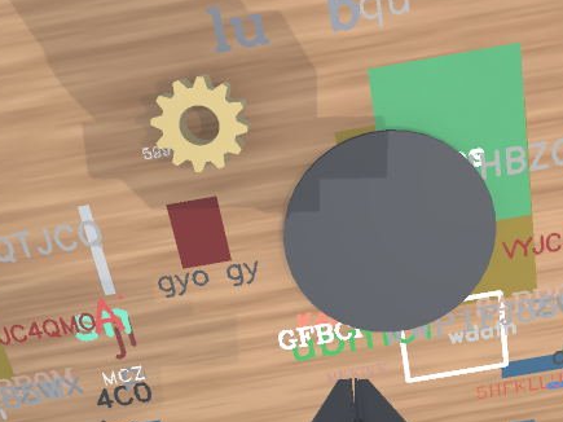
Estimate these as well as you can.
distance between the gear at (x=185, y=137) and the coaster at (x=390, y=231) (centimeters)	10.1
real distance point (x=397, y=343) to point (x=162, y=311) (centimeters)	11.8
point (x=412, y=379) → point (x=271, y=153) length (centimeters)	13.8
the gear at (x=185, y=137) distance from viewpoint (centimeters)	23.3
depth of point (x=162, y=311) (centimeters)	27.1
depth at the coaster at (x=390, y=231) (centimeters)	25.0
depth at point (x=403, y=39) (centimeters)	22.8
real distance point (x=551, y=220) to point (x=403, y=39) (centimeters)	11.2
